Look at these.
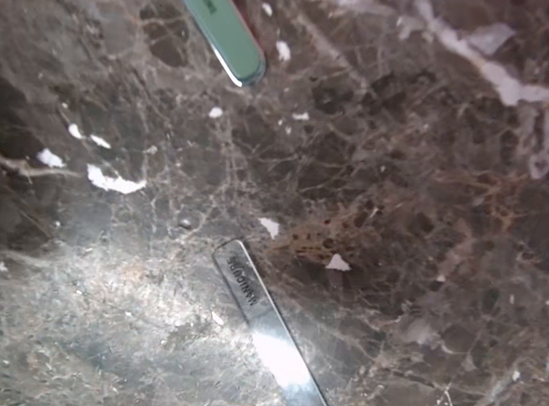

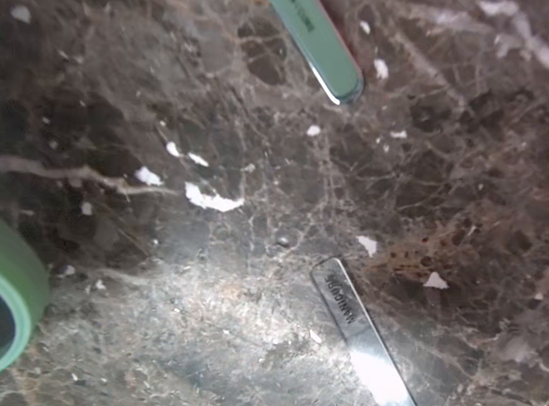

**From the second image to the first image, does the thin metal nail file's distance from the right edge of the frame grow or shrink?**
grow

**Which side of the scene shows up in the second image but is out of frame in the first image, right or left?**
left

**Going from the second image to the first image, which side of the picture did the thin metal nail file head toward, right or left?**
left

